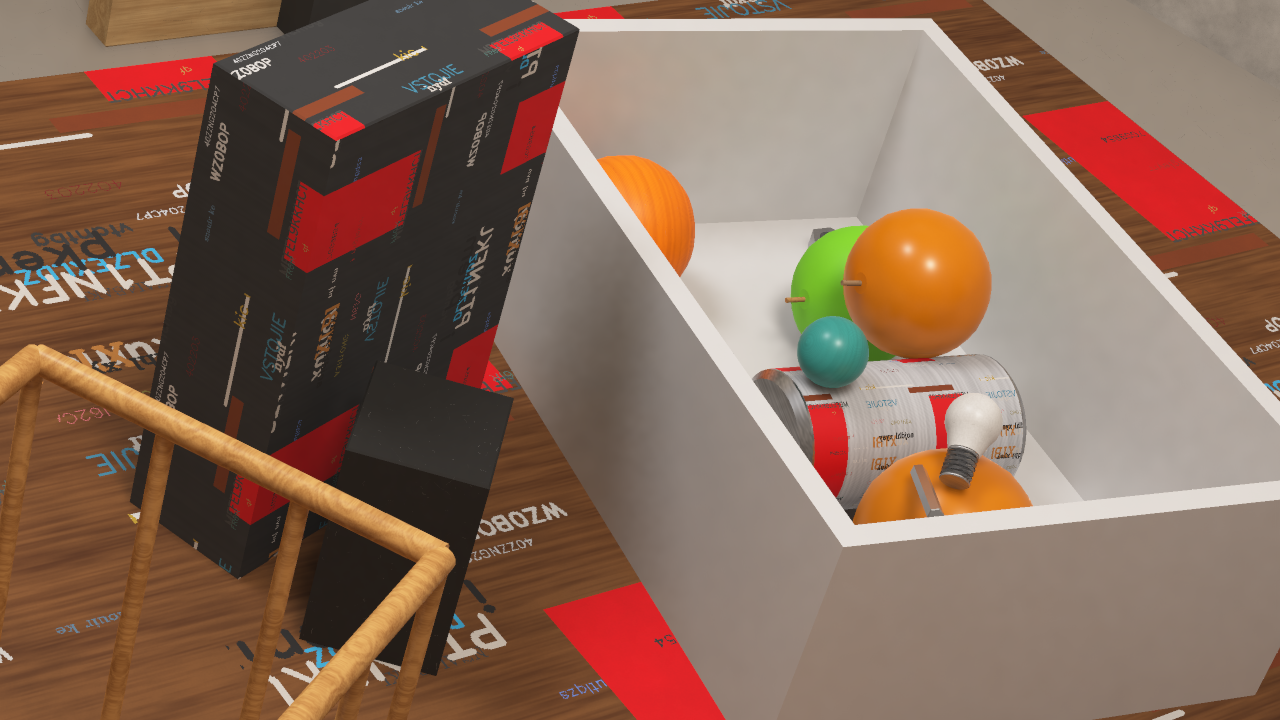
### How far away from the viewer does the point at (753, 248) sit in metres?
1.42

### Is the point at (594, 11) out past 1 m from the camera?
yes

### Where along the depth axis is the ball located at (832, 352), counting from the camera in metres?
1.20

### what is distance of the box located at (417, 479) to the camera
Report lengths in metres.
1.05

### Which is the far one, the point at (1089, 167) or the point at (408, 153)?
point at (1089, 167)

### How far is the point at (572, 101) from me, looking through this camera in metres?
1.34

